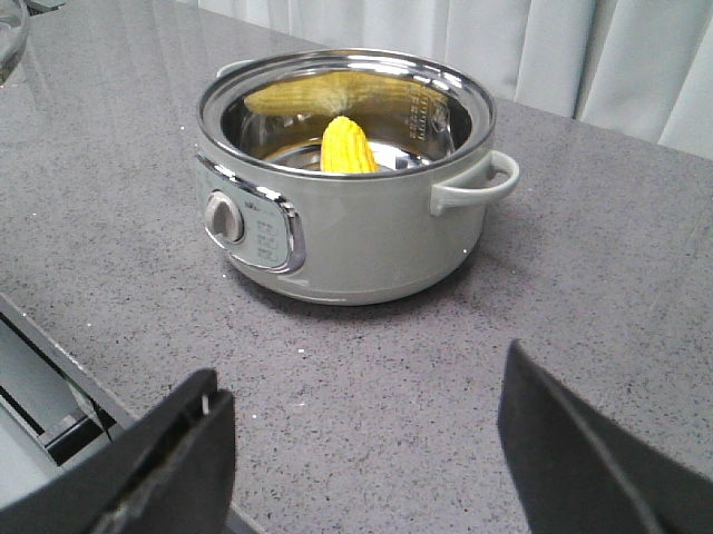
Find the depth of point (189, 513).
roughly 9.2 centimetres
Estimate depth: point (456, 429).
roughly 36.5 centimetres
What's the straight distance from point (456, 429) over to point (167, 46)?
roughly 82.4 centimetres
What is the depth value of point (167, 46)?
roughly 92.8 centimetres
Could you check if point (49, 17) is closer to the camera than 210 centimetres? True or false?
true
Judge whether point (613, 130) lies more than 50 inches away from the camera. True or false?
false
